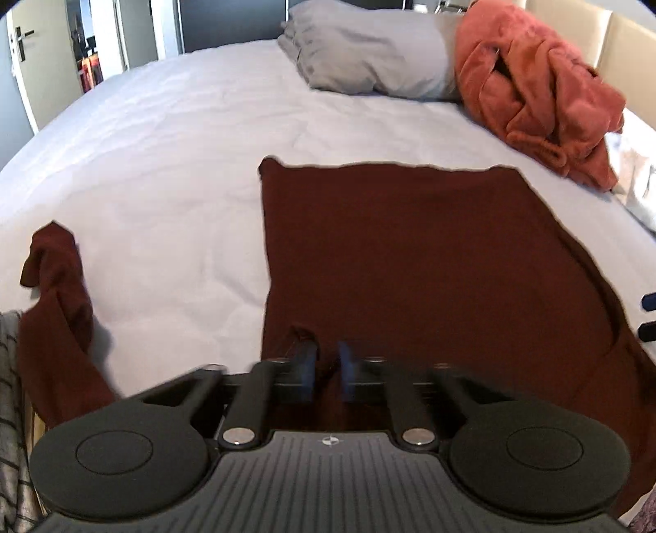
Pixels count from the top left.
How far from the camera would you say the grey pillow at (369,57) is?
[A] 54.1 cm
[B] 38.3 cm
[A]
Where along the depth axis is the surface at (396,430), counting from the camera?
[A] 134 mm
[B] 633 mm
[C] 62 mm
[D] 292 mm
[C]
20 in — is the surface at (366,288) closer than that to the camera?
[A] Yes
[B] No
[A]
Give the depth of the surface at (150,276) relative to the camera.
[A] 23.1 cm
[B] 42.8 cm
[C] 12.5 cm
[A]
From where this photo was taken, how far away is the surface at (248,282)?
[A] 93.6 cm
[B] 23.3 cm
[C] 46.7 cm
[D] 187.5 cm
[B]
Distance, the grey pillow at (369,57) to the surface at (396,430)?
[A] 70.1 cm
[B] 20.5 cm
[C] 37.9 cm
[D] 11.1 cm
[A]
